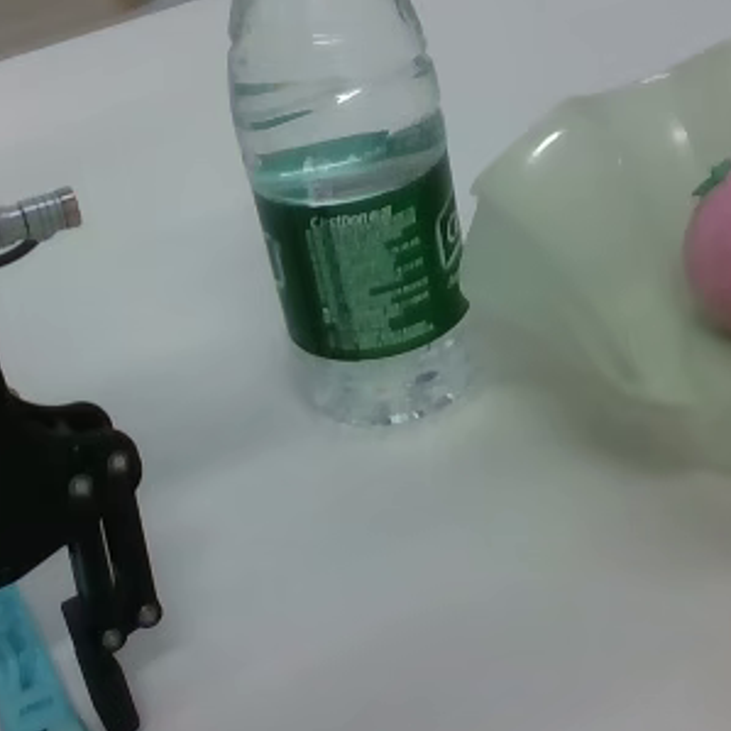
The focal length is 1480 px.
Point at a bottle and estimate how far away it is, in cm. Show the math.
Pixel: (348, 133)
Edges: (237, 141), (441, 100)
Size in the image = sqrt((441 - 237)^2 + (141 - 100)^2) = 208 px
Actual size ≈ 5.9 cm
Distance = focal length * actual size / size in the image = 1480 * 5.9 / 208 = 42.0 cm
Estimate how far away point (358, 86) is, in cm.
40.3
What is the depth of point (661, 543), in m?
0.39
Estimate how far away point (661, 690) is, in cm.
35.0
